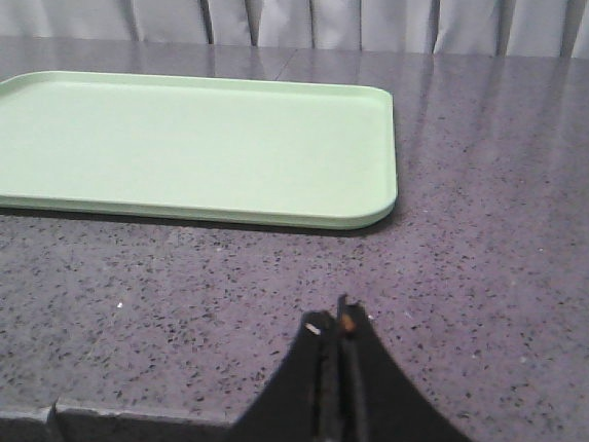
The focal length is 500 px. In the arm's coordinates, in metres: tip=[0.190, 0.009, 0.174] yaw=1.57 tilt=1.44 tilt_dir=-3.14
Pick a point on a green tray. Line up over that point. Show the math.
Green tray: at (181, 147)
Where the gripper would land: below the picture
Error right in the picture ~ -0.117 m
Error up in the picture ~ 0.278 m
Picture right, in the arm's axes = (cos(yaw), sin(yaw)) = (cos(1.57), sin(1.57)) = (0.001, 1.000)
Picture up, in the arm's axes = (-sin(yaw), cos(yaw)) = (-1.000, 0.001)
Move = error right * picture right + error up * picture up = -0.117 * (0.001, 1.000) + 0.278 * (-1.000, 0.001) = (-0.278, -0.117) m
Target = tip + move = (0.190, 0.009) + (-0.278, -0.117) = (-0.088, -0.108) m
Length of the move = sqrt((-0.278)**2 + (-0.117)**2) = 0.302 m
Lined up to begin with (within 0.02 m)? 0.302 >= 0.02, so no
